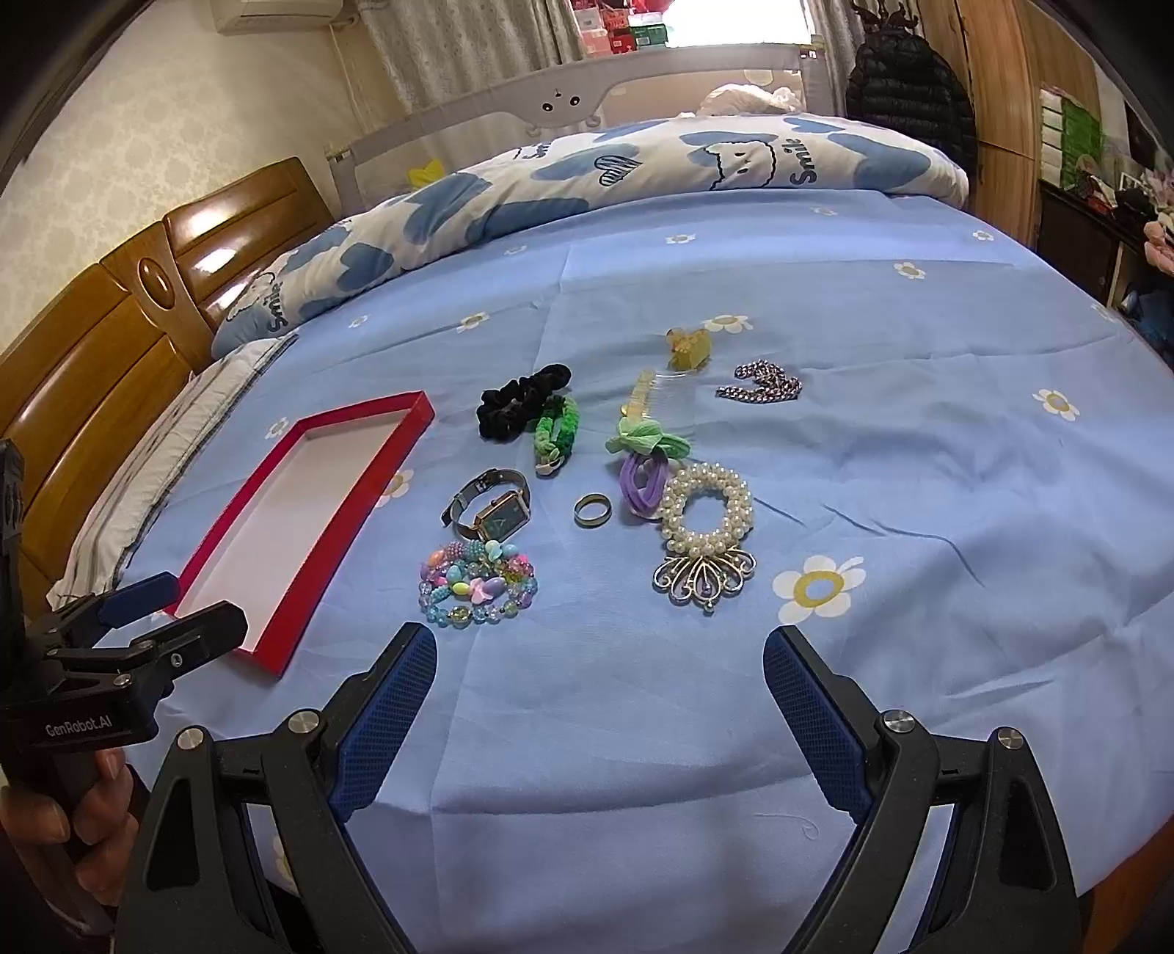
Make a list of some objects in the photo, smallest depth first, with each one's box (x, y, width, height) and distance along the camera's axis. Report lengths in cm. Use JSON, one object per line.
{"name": "pearl bracelet", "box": [653, 463, 103, 150], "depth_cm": 22.8}
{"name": "beaded chain bracelet", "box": [419, 541, 119, 88], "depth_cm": 25.2}
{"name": "purple hair tie", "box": [619, 451, 49, 69], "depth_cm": 25.9}
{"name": "green hair scrunchie", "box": [605, 418, 86, 41], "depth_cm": 27.0}
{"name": "wristwatch", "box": [442, 469, 89, 73], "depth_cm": 28.0}
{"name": "beaded chain bracelet", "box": [715, 359, 88, 45], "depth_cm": 33.1}
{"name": "beaded chain bracelet", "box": [534, 396, 45, 80], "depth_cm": 34.5}
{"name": "black hair scrunchie", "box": [477, 364, 95, 77], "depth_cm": 35.5}

